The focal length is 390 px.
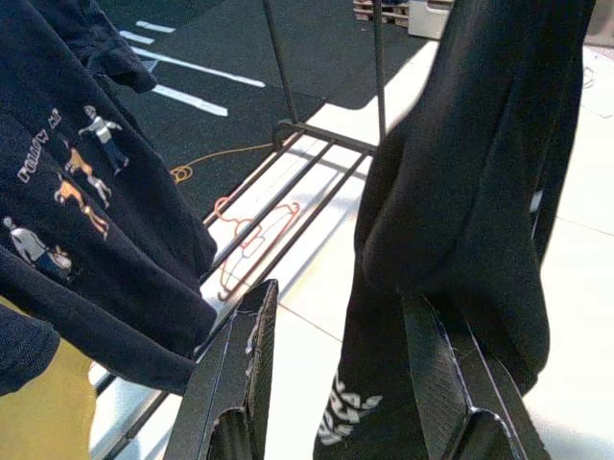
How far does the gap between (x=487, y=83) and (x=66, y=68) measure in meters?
0.450

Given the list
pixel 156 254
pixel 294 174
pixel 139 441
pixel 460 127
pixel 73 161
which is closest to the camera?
pixel 460 127

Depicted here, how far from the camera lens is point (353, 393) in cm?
16.7

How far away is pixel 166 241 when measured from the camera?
564mm

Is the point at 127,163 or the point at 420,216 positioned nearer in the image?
the point at 420,216

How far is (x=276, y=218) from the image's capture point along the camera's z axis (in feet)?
3.353

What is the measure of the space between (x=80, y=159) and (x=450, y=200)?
1.474 feet

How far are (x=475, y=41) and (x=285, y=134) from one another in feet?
3.662

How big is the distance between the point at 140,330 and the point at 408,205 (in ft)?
1.537

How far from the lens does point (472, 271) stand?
3.38 inches

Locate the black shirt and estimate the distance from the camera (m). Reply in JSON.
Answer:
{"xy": [479, 193], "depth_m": 0.080}

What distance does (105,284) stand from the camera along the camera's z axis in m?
0.425

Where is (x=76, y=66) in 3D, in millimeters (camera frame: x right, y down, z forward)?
(-244, -169, 402)

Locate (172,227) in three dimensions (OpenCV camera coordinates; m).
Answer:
(-0.204, -0.003, 0.567)

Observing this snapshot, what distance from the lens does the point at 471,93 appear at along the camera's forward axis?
7.3cm

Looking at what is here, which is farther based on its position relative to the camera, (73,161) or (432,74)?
(73,161)

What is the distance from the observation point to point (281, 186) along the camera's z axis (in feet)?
3.616

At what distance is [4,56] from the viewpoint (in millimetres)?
348
